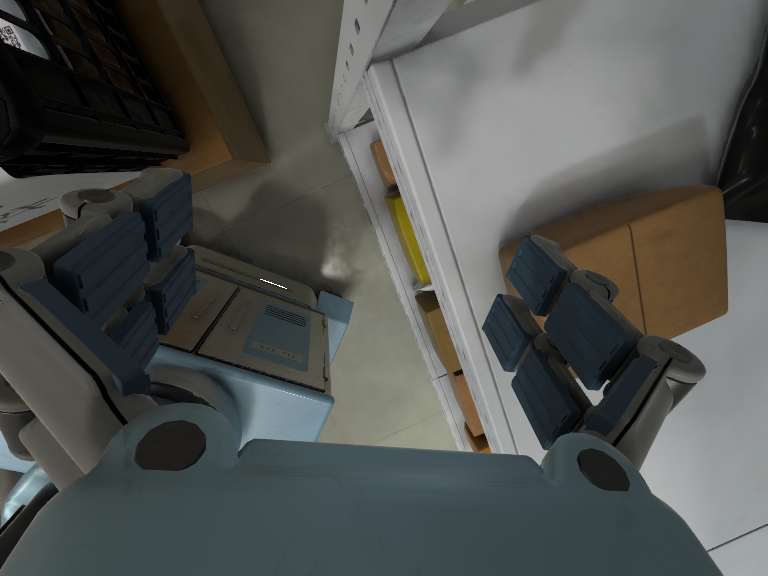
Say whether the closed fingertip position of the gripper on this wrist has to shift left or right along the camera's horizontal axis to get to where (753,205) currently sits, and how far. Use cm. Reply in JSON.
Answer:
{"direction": "right", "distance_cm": 32.1}

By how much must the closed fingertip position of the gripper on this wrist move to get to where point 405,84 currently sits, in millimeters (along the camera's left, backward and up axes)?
(-25, -115, 131)

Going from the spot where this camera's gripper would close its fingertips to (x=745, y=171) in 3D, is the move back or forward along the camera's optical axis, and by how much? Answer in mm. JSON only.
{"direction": "forward", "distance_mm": 147}

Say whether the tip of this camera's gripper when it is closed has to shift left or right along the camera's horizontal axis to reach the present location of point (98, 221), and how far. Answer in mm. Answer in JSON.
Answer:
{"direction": "left", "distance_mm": 56}

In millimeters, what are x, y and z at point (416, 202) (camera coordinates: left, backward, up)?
(-25, -291, 65)

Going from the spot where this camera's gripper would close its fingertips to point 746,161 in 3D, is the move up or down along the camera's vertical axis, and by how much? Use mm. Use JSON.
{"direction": "up", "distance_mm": 88}

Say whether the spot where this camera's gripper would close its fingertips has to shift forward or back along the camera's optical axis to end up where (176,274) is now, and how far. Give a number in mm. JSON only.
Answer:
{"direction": "back", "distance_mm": 22}

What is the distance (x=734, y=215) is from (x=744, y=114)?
0.266 ft

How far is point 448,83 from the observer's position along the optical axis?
0.877ft

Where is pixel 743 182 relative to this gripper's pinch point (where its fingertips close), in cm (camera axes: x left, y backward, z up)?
(-29.2, -15.0, 7.3)

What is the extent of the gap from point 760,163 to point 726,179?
0.069 feet

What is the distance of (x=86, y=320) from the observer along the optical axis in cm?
6.3

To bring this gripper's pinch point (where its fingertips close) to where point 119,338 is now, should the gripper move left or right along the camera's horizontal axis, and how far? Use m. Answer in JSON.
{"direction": "left", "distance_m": 0.058}

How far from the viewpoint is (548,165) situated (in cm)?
29.6

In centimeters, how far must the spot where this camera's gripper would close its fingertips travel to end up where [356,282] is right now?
96.9

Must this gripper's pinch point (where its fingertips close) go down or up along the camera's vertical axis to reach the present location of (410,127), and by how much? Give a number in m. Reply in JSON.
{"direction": "up", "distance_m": 0.105}

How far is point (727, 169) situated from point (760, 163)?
1.9 centimetres

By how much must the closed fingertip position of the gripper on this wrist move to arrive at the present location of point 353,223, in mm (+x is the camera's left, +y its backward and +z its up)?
(76, -914, 170)

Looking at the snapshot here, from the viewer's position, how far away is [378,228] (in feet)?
2.807

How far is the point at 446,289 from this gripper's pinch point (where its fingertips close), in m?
0.179
